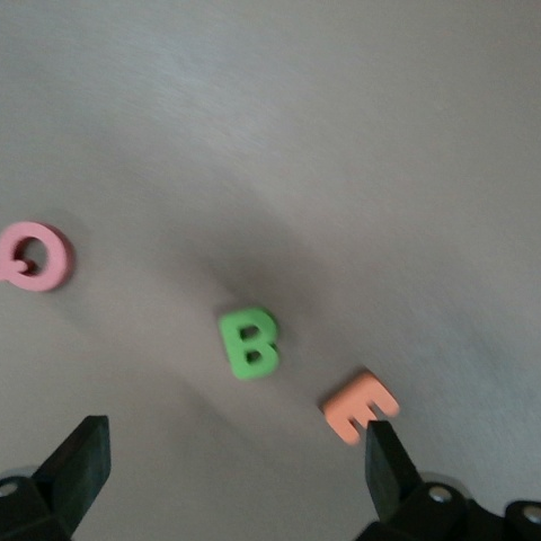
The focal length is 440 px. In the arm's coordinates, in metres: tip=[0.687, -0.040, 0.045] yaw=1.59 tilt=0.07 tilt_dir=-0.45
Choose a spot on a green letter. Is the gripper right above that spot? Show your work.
Green letter: pixel (248, 331)
Going straight down, the gripper lands at: (248, 388)
Gap right in the image ≈ 0.001 m
Gap up in the image ≈ 0.029 m
Image right, in the arm's axes = (cos(yaw), sin(yaw)) = (cos(1.59), sin(1.59)) = (-0.019, 1.000)
Image up, in the arm's axes = (-sin(yaw), cos(yaw)) = (-1.000, -0.019)
Move = gap right * image right + gap up * image up = 0.001 * (-0.019, 1.000) + 0.029 * (-1.000, -0.019) = (-0.029, 0.000) m
New position = tip + move = (0.687, -0.040) + (-0.029, 0.000) = (0.658, -0.040) m
Distance to move = sqrt((-0.029)^2 + 0.000^2) = 0.029 m
Lined up (within 0.02 m)? 0.029 >= 0.02, so no
